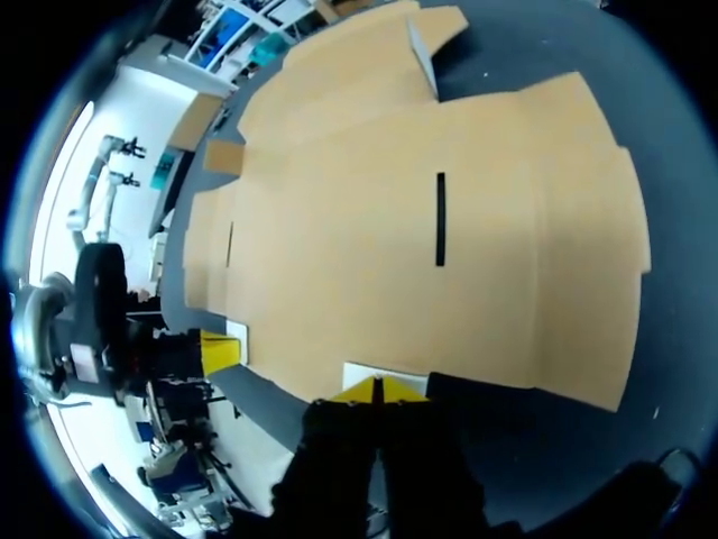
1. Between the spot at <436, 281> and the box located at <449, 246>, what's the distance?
16 mm
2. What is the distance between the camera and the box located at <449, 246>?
98 mm
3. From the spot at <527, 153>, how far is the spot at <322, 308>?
136 mm
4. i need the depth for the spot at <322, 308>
129 mm
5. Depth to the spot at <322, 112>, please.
159 mm
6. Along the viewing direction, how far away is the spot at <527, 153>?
81 mm
